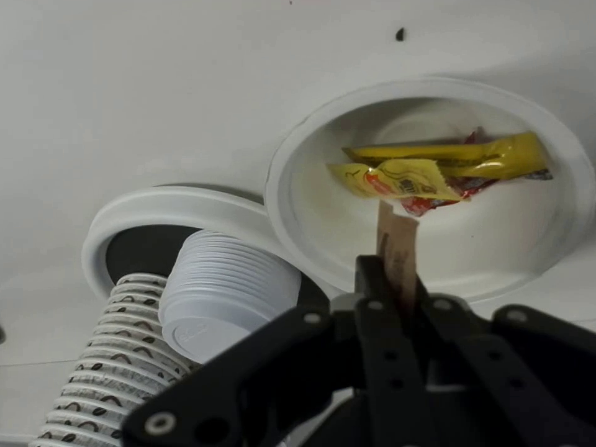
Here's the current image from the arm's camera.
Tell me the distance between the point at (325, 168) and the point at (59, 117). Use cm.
18.1 cm
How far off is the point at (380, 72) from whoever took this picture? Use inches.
8.9 in
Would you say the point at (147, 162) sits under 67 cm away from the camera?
yes
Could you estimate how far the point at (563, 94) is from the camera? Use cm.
21.6 cm
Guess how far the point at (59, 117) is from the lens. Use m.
0.298 m
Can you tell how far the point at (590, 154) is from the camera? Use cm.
23.8 cm
